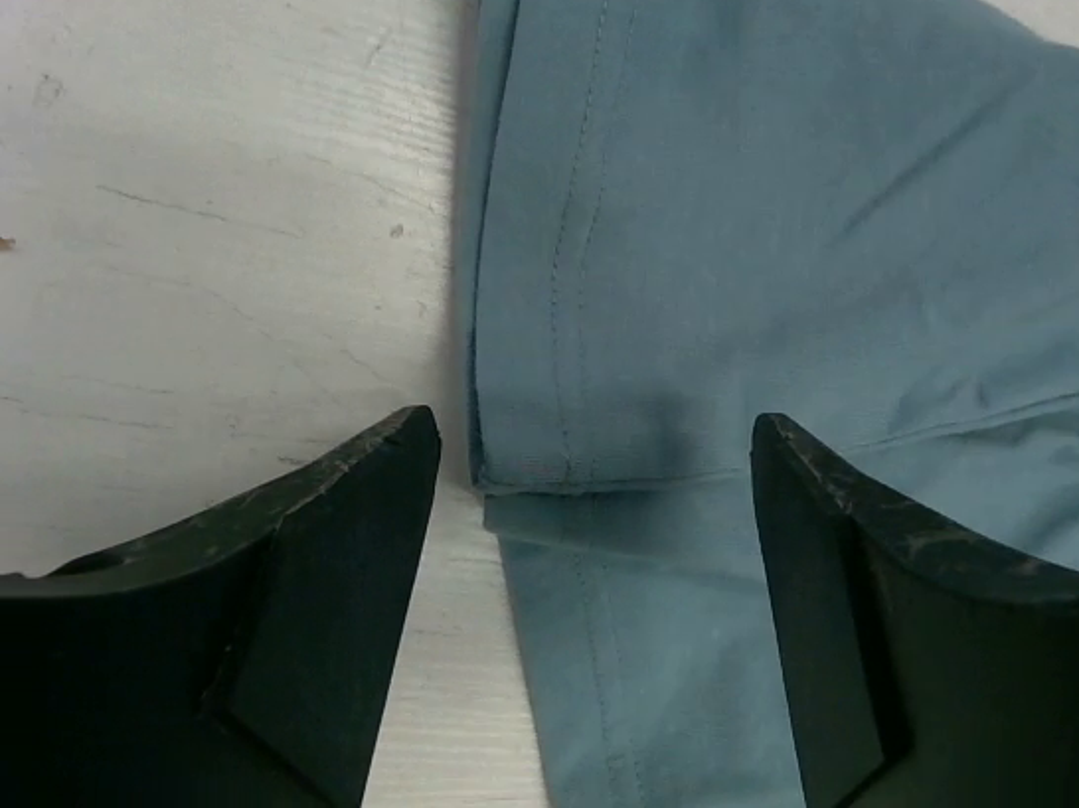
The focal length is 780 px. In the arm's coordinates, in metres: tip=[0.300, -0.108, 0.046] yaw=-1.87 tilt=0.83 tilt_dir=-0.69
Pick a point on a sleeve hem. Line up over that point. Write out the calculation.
Sleeve hem: pixel (524, 196)
Spot straight below the gripper: (555, 405)
Offset right in the image ≈ -0.005 m
Offset up in the image ≈ 0.044 m
Image right, in the arm's axes = (cos(yaw), sin(yaw)) = (cos(-1.87), sin(-1.87)) = (-0.295, -0.956)
Image up, in the arm's axes = (-sin(yaw), cos(yaw)) = (0.956, -0.295)
Move = offset right · image right + offset up · image up = -0.005 · (-0.295, -0.956) + 0.044 · (0.956, -0.295) = (0.044, -0.008) m
New position = tip + move = (0.300, -0.108) + (0.044, -0.008) = (0.344, -0.116) m
Distance to move = √(0.044² + (-0.008)²) = 0.045 m
Lined up before the move (within 0.02 m)? 0.045 ≥ 0.02, so no
